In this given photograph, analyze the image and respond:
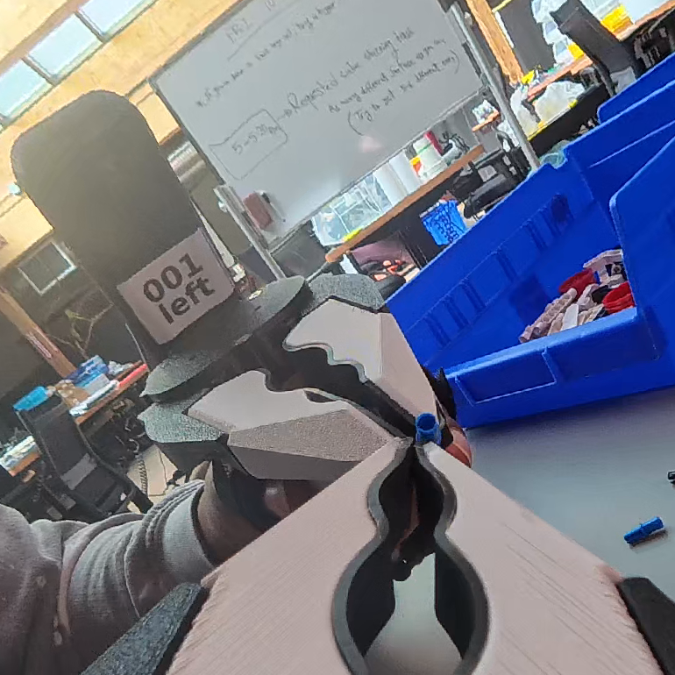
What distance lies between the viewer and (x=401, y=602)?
13.17 inches

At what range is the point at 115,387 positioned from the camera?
4.343m

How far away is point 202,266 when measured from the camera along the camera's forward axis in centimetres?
29.5

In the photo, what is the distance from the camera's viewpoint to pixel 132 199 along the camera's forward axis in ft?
0.896

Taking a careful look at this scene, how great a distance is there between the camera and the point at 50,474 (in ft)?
11.484
